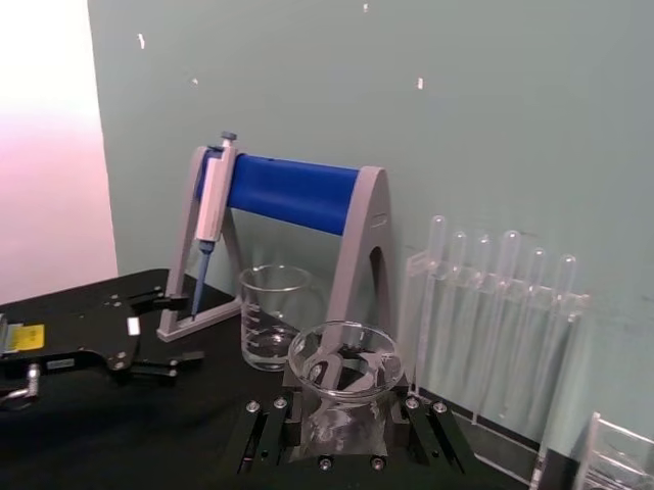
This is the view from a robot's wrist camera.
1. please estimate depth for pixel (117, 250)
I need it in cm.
I'd estimate 104.3 centimeters.
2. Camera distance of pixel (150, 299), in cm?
39.1 centimeters, roughly.
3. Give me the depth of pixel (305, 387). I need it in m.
It's 0.142 meters away.
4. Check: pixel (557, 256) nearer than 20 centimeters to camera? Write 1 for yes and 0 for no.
0
